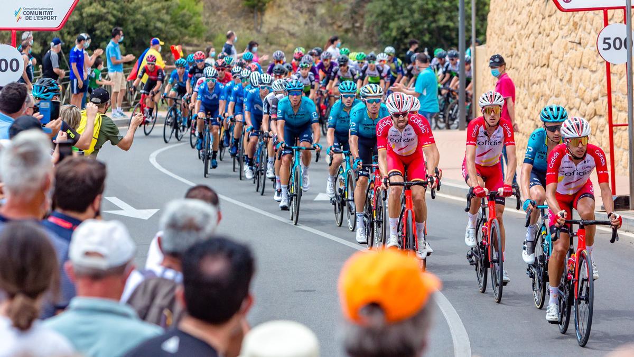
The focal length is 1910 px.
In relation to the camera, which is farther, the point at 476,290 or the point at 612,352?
the point at 476,290

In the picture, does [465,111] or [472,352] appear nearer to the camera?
[472,352]

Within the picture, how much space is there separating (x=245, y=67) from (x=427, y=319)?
129 ft

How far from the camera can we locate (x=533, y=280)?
18.2 m

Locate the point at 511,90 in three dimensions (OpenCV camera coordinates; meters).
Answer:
(3.19, -1.44, 31.31)

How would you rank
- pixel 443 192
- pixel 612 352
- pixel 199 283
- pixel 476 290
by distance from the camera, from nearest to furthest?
pixel 199 283 → pixel 612 352 → pixel 476 290 → pixel 443 192

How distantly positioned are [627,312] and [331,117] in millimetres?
9128

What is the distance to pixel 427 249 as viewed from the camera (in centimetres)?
2156

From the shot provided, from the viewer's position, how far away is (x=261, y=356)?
5461 mm

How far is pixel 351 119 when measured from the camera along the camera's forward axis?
24156mm

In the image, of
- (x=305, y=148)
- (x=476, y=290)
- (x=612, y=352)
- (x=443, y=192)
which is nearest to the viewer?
(x=612, y=352)

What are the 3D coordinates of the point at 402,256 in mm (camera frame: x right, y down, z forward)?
(264, 242, 5906)

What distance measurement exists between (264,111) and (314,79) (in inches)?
754

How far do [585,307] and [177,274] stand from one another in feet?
26.9

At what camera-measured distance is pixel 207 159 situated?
3653cm

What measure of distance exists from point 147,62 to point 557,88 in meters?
12.9

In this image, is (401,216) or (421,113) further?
(421,113)

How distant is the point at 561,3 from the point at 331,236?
17.5ft

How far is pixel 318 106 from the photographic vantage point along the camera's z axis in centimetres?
5159

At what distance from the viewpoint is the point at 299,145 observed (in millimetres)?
28562

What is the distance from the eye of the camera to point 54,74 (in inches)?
1775

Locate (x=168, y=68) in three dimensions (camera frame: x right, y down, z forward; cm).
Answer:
(-426, -315, 5462)

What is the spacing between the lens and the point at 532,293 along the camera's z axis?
19.3 metres
